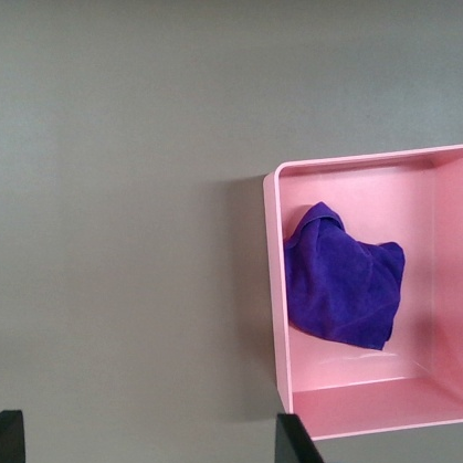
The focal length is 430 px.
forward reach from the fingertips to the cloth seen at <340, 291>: 0.37 m
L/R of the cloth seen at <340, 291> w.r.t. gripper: Right
